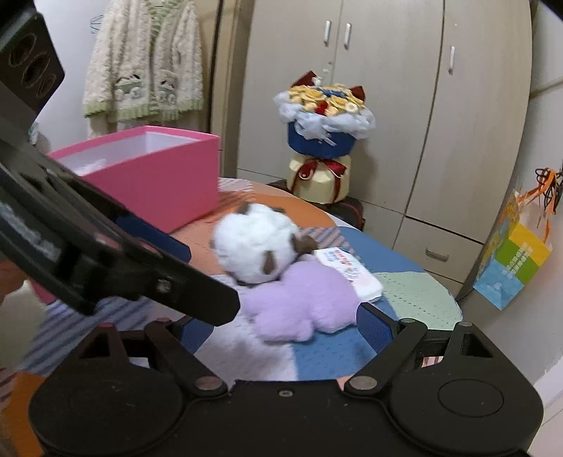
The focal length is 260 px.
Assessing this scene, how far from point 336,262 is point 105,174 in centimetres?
25.5

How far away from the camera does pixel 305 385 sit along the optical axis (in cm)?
5.7

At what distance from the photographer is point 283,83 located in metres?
0.821

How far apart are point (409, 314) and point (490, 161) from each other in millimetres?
764

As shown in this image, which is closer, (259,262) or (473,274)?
(259,262)

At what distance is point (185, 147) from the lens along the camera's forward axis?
28.0cm

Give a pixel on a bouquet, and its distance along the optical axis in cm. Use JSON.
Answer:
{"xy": [325, 119], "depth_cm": 58.4}

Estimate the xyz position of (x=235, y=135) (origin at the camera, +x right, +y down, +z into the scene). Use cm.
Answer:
(-24.4, -56.1, 120.1)

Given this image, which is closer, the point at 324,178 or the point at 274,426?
the point at 274,426

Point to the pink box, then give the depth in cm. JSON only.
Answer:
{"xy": [169, 183], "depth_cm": 28.2}

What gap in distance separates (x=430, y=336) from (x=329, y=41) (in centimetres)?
95.4

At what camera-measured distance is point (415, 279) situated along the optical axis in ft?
1.042

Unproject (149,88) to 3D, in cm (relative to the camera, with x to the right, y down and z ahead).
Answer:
(-55.0, -65.1, 81.6)

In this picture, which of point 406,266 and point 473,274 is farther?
point 473,274

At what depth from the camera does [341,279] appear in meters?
0.234

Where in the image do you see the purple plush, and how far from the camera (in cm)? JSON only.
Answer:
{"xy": [302, 302], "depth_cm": 20.8}

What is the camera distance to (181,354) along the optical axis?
0.068 meters

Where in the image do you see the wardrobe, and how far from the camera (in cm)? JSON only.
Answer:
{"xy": [422, 105], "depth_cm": 66.7}

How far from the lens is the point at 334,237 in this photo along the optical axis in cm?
37.4

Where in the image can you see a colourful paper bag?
[513,264]

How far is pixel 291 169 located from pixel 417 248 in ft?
1.822

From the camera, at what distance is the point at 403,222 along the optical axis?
0.886 meters
